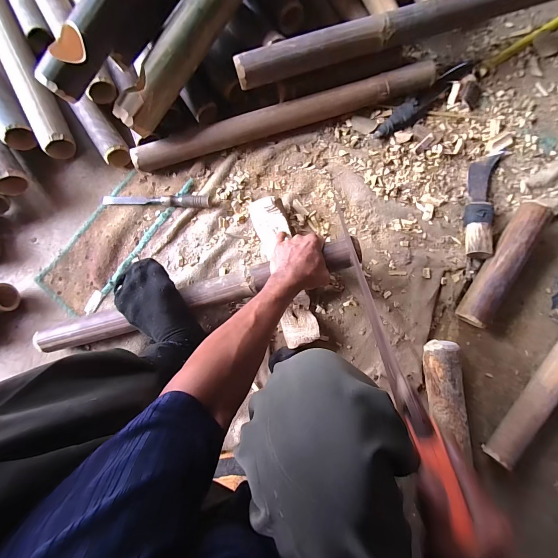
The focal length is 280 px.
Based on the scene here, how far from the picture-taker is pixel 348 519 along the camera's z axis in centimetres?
15.9

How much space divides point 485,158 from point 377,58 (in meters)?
0.306

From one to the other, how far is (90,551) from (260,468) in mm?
103

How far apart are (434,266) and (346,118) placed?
1.212ft

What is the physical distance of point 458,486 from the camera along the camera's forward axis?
0.274 m

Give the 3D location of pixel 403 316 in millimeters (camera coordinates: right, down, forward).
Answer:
(259, 78, 582)

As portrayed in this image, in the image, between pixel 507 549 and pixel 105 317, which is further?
pixel 105 317

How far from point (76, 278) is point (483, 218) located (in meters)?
0.860

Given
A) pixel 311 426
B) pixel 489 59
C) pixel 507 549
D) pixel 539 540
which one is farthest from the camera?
pixel 489 59

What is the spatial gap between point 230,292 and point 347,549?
403mm

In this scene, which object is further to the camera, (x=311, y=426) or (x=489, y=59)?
(x=489, y=59)

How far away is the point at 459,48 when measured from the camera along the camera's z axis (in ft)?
2.054

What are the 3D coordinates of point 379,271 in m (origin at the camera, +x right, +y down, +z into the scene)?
(0.214, -0.015, 0.598)

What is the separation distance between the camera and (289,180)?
24.33 inches

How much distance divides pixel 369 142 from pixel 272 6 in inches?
13.08

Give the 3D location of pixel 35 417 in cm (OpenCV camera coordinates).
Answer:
(-20.0, 11.3, 23.0)

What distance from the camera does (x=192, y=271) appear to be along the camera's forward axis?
60.5 centimetres

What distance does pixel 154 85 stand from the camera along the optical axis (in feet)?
1.676

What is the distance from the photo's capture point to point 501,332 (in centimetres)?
57.6

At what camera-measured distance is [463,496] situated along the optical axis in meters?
0.270

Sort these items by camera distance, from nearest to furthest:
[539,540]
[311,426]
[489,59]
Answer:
[311,426] → [539,540] → [489,59]

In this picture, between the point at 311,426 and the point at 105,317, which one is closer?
the point at 311,426

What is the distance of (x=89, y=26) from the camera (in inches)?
17.98
